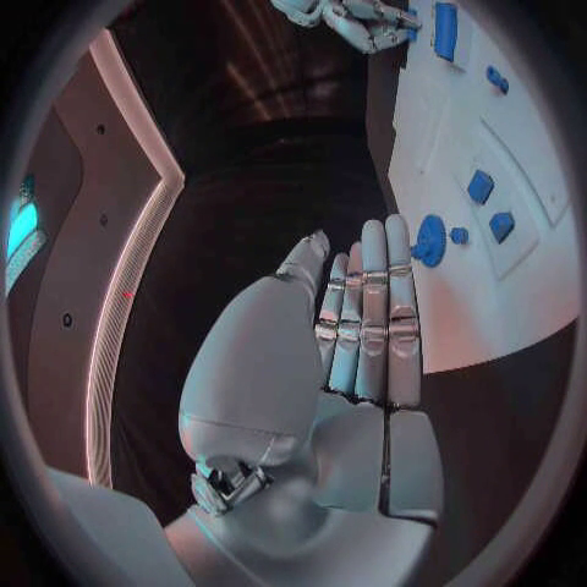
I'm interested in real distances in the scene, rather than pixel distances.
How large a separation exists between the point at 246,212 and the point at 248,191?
17.5 cm

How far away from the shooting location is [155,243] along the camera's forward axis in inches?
47.81

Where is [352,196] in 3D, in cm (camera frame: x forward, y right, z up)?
(85.8, 33.5, 44.7)

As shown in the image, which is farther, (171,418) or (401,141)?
(171,418)

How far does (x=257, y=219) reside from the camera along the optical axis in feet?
3.136

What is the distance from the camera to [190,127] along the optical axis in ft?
3.458

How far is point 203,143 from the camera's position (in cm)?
117.4

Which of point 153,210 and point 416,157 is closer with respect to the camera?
point 416,157

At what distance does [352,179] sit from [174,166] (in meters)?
1.725

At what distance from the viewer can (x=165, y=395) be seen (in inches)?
28.84

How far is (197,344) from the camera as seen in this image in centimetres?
78.0

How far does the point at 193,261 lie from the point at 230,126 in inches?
38.32

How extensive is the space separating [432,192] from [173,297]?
127.2 cm

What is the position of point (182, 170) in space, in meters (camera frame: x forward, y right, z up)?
(1.360, -1.206, 1.060)

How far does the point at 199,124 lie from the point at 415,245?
1751 millimetres

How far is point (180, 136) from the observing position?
110.5cm

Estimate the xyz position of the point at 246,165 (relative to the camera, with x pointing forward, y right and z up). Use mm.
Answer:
(1200, -404, 856)

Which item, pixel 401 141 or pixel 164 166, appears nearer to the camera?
pixel 401 141

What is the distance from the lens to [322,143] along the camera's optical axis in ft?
3.472

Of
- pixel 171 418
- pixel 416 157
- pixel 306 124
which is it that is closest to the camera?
pixel 416 157

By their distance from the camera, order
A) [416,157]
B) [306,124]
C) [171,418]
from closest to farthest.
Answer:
1. [416,157]
2. [171,418]
3. [306,124]

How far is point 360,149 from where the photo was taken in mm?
973

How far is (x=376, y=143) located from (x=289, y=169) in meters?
0.777
